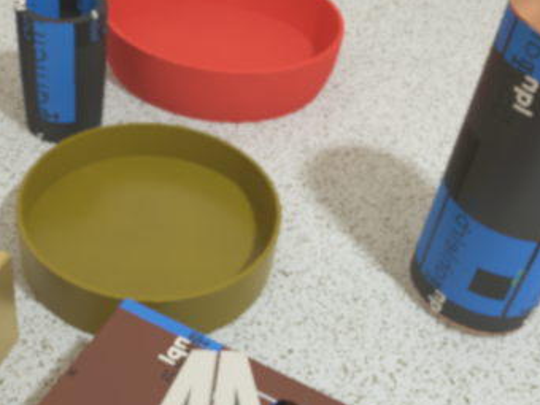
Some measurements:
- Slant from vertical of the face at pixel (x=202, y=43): 90 degrees
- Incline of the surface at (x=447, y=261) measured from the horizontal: 90 degrees
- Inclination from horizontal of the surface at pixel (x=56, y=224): 0 degrees
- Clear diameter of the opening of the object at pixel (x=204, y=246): 0.10 m
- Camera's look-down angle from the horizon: 41 degrees
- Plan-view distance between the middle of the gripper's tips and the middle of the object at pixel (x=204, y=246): 0.15 m
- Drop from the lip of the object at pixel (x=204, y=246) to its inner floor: 0.02 m
